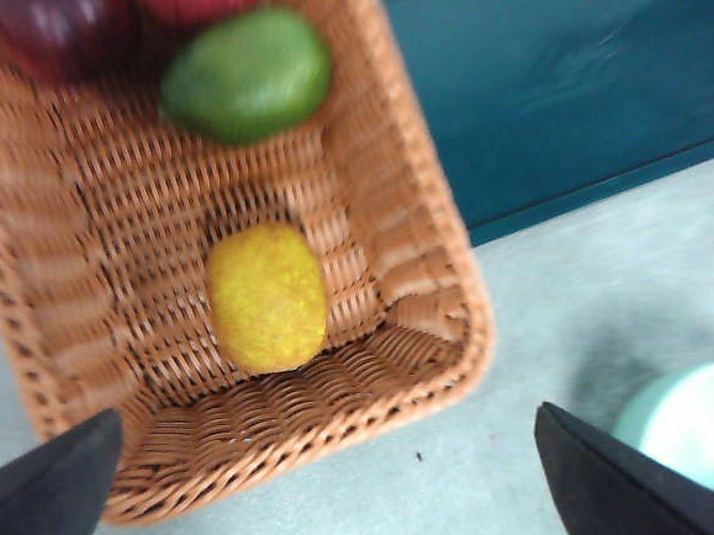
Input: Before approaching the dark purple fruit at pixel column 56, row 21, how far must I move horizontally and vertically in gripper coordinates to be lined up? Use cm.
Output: In the tool frame, pointing the fingers straight at the dark purple fruit at pixel column 56, row 21 calls for a shift of 11.7 centimetres to the left and 9.3 centimetres up.
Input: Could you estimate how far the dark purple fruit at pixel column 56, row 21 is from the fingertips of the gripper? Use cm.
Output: From the fingertips, the distance to the dark purple fruit at pixel column 56, row 21 comes to 21.6 centimetres.
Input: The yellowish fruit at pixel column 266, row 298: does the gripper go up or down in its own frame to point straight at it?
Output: In the gripper frame, the vertical direction toward the yellowish fruit at pixel column 266, row 298 is down.
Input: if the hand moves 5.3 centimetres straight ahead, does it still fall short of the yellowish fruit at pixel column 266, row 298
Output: Yes.
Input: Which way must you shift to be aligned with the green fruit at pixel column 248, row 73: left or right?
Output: Relative to the end effector, the green fruit at pixel column 248, row 73 falls on the left.
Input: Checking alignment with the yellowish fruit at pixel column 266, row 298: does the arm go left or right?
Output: To reach the yellowish fruit at pixel column 266, row 298, the hand has to go left.
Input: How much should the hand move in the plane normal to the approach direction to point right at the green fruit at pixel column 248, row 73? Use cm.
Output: The alignment correction needed for the green fruit at pixel column 248, row 73 in the gripper's own frame is 3.8 centimetres to the left and 7.3 centimetres up.
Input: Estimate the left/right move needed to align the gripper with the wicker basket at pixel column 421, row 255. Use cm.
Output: In the left-right direction, the wicker basket at pixel column 421, row 255 is displaced from the claw by 4.2 centimetres to the right.
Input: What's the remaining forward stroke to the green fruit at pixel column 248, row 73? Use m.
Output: Ignoring sideways offset, the green fruit at pixel column 248, row 73 is ahead of the fingertips along the tool axis by 0.164 metres.
